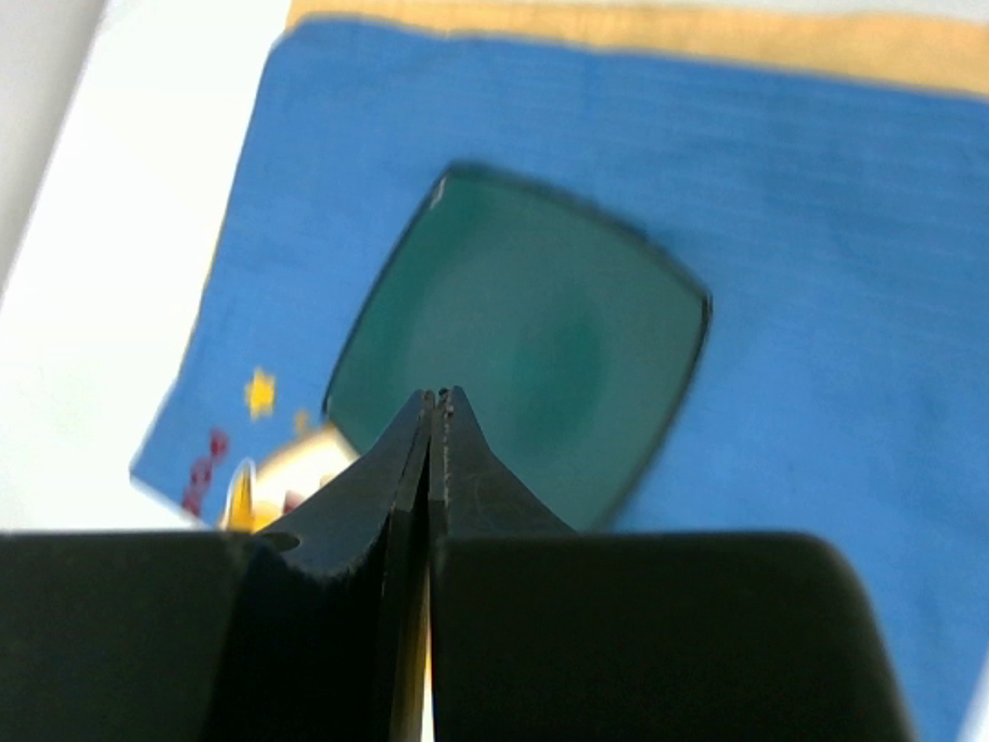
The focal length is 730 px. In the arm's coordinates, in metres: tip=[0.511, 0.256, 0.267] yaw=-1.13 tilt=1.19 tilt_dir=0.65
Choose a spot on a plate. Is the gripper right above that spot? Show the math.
Plate: at (534, 331)
Going straight down, the gripper lands at: (682, 458)
Error right in the picture ~ -0.067 m
Error up in the picture ~ 0.067 m
Picture right, in the arm's axes = (cos(yaw), sin(yaw)) = (cos(-1.13), sin(-1.13)) = (0.427, -0.904)
Picture up, in the arm's axes = (-sin(yaw), cos(yaw)) = (0.904, 0.427)
Move = error right * picture right + error up * picture up = -0.067 * (0.427, -0.904) + 0.067 * (0.904, 0.427) = (0.032, 0.089) m
Goal = tip + move = (0.511, 0.256) + (0.032, 0.089) = (0.543, 0.345) m
Length of the move = sqrt(0.032**2 + 0.089**2) = 0.095 m
Lined up (within 0.02 m)? 0.095 >= 0.02, so no
